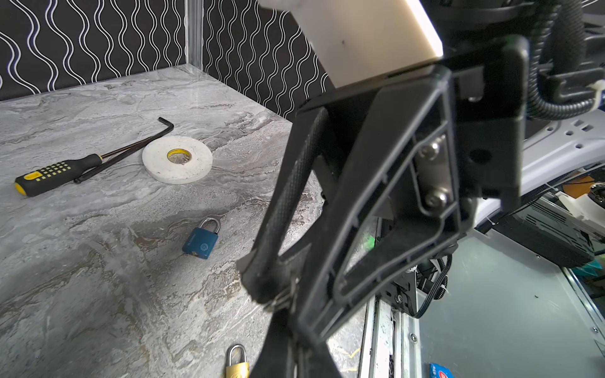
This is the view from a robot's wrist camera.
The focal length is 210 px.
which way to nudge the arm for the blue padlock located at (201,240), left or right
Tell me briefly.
I'd say left.

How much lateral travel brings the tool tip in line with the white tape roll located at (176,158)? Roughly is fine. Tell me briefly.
229 millimetres left, more or less.

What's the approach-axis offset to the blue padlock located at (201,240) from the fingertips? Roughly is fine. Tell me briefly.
178 millimetres ahead.

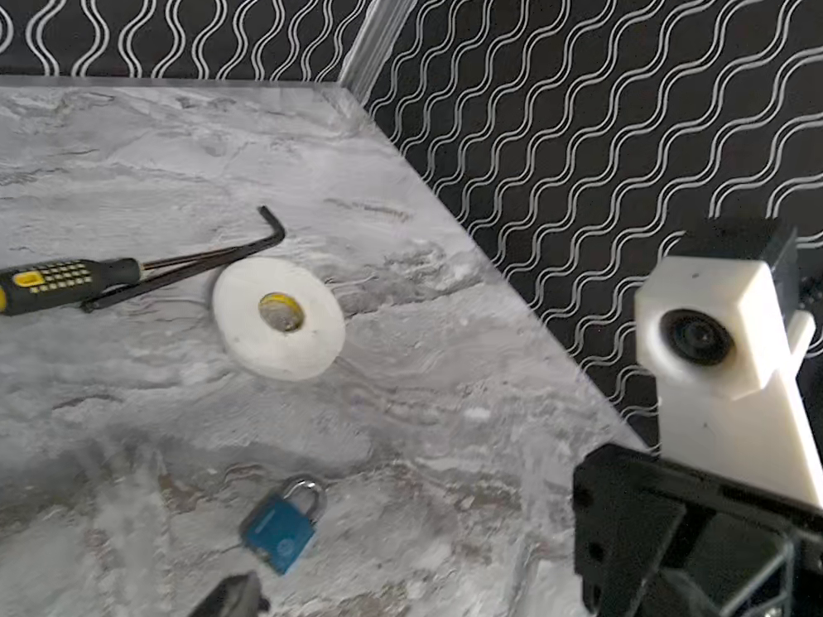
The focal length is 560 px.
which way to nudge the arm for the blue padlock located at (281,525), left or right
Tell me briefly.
I'd say left.

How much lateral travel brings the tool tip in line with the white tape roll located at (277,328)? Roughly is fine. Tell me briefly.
152 millimetres left, more or less.

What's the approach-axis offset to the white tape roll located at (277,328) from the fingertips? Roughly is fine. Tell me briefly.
365 millimetres ahead.

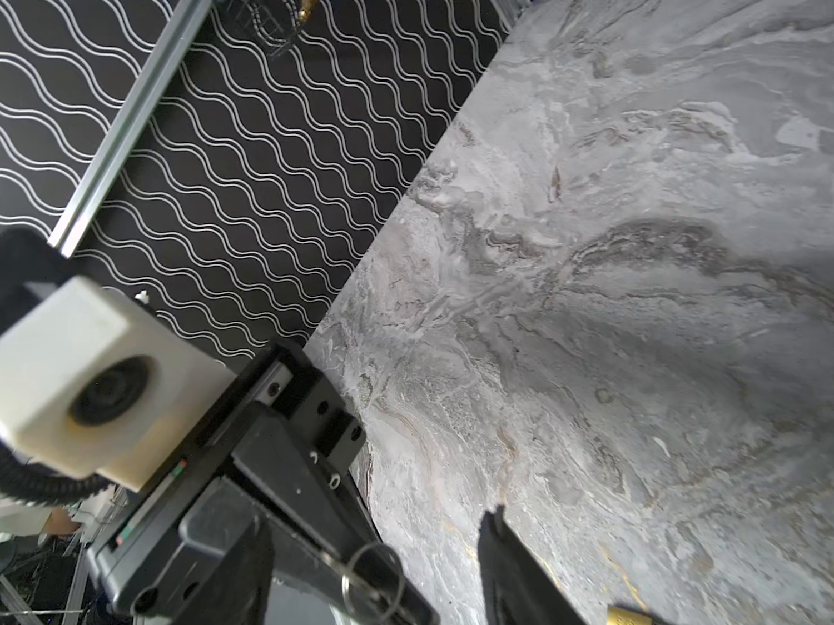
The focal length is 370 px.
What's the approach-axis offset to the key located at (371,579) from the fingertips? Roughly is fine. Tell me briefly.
6 millimetres ahead.

